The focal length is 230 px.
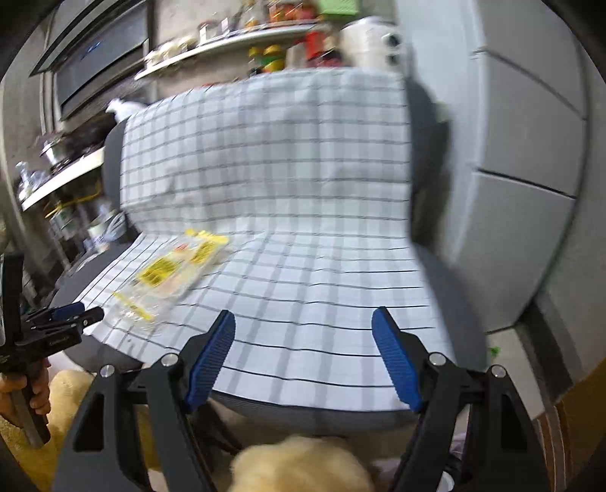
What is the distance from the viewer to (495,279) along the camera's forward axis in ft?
1.695

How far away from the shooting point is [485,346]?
0.720 feet

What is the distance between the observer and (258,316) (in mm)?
281

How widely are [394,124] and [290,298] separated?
0.365 m

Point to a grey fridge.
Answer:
[530,170]

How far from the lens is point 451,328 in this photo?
0.814 ft

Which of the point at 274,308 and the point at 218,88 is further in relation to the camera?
the point at 218,88

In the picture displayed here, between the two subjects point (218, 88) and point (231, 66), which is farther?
point (231, 66)

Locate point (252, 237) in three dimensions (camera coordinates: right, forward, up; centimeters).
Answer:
(-10.2, 47.1, 3.6)

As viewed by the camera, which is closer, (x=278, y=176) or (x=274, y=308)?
(x=274, y=308)

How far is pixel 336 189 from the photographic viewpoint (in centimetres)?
43.8

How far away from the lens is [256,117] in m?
0.377

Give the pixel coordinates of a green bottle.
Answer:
[492,352]

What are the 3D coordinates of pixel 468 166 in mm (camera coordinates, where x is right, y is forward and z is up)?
(351, 378, 188)

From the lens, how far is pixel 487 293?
1.806 feet

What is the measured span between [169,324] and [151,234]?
14.53 inches

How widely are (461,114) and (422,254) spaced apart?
33.1 centimetres

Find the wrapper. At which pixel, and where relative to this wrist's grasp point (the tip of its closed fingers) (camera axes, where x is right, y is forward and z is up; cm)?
(170, 273), offset (-22.0, 21.4, 0.7)

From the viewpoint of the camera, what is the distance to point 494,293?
21.69 inches

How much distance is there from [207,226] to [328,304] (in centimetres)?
33.5
